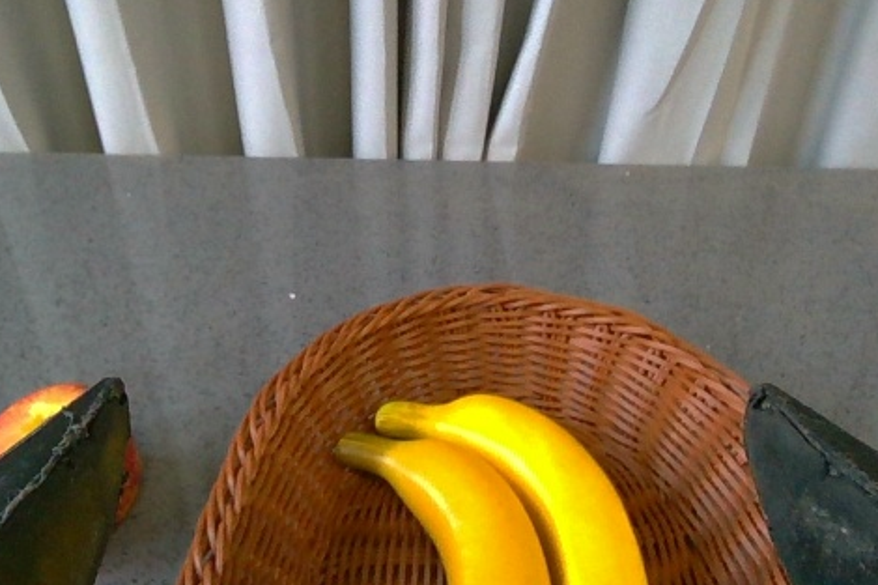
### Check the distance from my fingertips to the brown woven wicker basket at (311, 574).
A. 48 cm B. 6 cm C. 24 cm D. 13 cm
C.

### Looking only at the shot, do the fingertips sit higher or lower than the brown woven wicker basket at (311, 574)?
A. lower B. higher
B.

